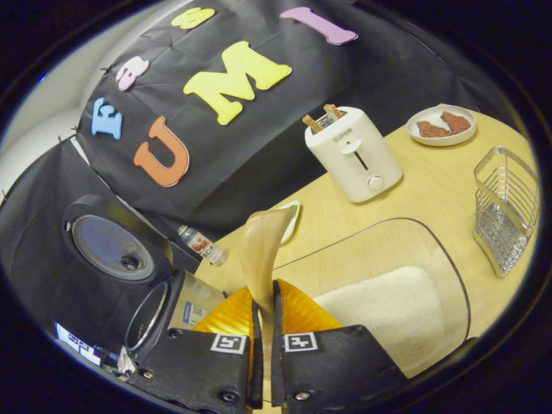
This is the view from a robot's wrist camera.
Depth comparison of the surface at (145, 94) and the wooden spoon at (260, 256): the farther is the surface at (145, 94).
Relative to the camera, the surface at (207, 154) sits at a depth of six hundred seventy-two millimetres.
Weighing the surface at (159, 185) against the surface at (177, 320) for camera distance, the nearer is the surface at (177, 320).
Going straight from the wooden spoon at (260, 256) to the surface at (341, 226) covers two hundred ninety-three millimetres.
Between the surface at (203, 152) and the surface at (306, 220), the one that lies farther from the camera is the surface at (203, 152).
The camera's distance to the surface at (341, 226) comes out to three hundred sixty-four millimetres.
